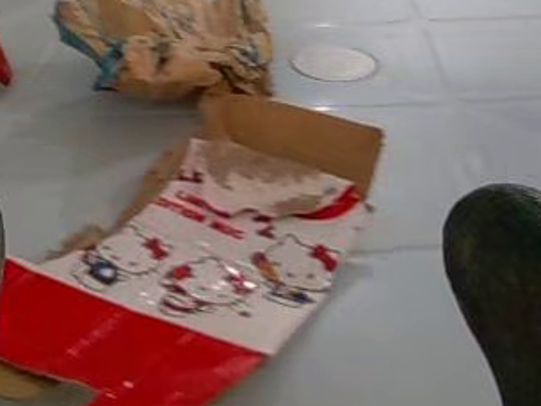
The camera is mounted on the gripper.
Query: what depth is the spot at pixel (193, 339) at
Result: The spot at pixel (193, 339) sits about 216 mm away.
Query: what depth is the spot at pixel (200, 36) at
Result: The spot at pixel (200, 36) sits about 366 mm away.
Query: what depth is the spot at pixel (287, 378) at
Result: The spot at pixel (287, 378) sits about 208 mm away.
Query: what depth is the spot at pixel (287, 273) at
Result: The spot at pixel (287, 273) sits about 247 mm away.
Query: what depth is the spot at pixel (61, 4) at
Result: The spot at pixel (61, 4) sits about 351 mm away.
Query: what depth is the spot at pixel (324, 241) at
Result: The spot at pixel (324, 241) sits about 263 mm away.
